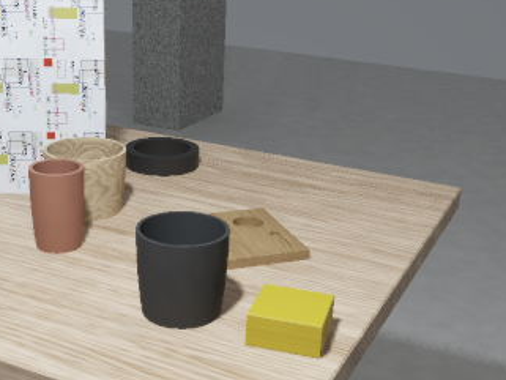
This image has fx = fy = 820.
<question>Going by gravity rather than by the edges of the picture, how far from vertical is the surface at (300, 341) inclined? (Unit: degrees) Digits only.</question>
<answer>0</answer>
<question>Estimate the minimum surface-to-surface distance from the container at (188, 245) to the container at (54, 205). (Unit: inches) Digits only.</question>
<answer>5</answer>
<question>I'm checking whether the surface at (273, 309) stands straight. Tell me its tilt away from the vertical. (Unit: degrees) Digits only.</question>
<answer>89</answer>
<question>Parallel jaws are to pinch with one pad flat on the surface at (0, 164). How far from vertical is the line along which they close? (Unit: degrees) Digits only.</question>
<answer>90</answer>
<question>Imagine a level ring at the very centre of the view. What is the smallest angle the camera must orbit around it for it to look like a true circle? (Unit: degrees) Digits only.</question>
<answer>70</answer>
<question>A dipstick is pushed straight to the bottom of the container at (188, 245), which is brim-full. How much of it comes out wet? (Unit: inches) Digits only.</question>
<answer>3</answer>
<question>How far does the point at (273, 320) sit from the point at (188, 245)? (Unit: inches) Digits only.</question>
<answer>5</answer>
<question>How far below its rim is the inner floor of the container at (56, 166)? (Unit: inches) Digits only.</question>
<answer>3</answer>
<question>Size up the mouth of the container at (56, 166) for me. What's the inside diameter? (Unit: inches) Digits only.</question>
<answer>2</answer>
